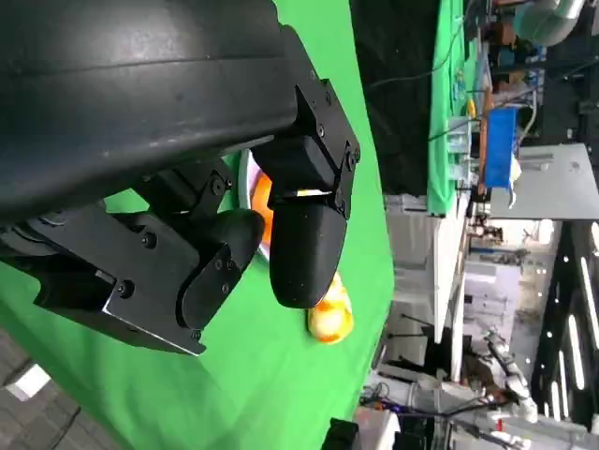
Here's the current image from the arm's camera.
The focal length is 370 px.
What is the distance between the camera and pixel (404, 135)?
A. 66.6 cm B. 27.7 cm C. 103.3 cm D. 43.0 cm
C.
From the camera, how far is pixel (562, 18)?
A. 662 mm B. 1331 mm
B.
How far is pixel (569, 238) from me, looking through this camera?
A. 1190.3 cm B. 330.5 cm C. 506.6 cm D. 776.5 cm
B.
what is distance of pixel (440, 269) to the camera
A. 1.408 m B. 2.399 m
A.
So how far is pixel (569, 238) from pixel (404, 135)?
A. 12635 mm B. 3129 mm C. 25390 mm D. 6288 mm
B.
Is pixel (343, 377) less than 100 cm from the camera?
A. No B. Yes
B.
